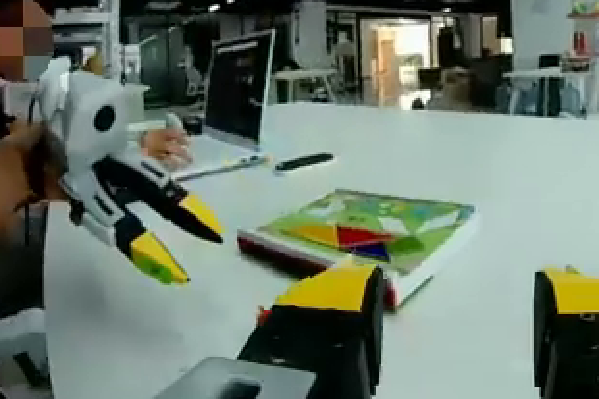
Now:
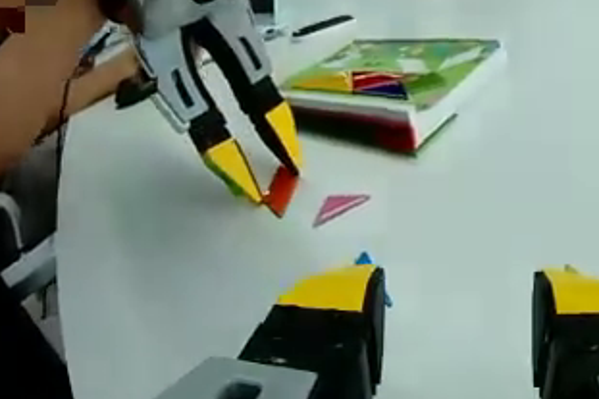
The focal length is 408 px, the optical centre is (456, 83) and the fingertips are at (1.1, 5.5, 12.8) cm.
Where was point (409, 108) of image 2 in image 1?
[391, 272]
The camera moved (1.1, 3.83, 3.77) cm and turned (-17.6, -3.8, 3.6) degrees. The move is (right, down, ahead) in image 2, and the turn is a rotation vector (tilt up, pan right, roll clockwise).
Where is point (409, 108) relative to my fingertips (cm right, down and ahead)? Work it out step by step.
Same point in image 1: (391, 272)
Lens distortion: too large to triangulate
Depth by eye ~ 29.2 cm
Right of the camera = (x - centre x) * depth / focal length = (409 - 456) * 29.2 / 408 = -3.4 cm
Down from the camera = (y - centre y) * depth / focal length = (108 - 83) * 29.2 / 408 = 1.8 cm
From the fingertips = (right, down, depth) - fingertips = (-3.4, 1.8, 29.2) - (1.1, 5.5, 12.8) = (-4.5, -3.7, 16.4) cm
Between the fingers? no
